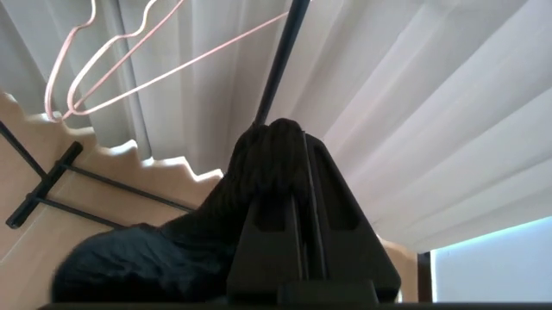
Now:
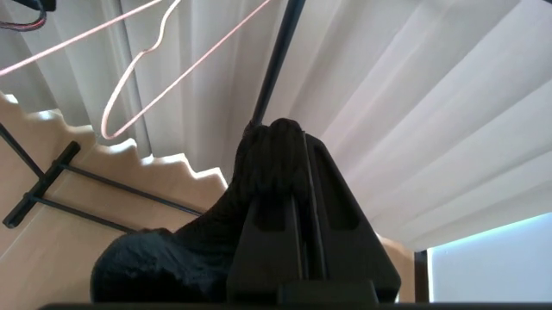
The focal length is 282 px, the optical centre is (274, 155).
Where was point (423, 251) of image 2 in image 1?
[426, 252]
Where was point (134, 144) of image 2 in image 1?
[135, 145]
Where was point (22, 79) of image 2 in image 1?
[22, 78]
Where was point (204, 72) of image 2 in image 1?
[206, 73]
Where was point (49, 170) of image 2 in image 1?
[52, 170]
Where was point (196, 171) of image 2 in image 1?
[197, 174]
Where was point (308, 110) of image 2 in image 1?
[310, 112]
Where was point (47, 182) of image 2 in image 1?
[49, 182]
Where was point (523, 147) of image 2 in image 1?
[528, 149]
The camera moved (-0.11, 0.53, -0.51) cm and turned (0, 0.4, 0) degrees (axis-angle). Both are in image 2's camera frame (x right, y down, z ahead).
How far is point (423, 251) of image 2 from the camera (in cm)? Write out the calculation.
Same point in image 1: (426, 252)
Lens distortion: small
Corrected for the turn = (426, 252) rotated by (0, -0.4, 0) degrees = (423, 252)
Disparity in y = 252 - 251 = 1 px, too small to triangulate
Estimated depth: about 141.0 cm
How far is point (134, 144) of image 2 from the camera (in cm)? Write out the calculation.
Same point in image 1: (135, 145)
Lens distortion: small
Corrected for the turn = (135, 145) rotated by (0, -0.4, 0) degrees = (133, 145)
Disparity in x = 133 - 134 = -1 px, too small to triangulate
Estimated depth: about 134.7 cm
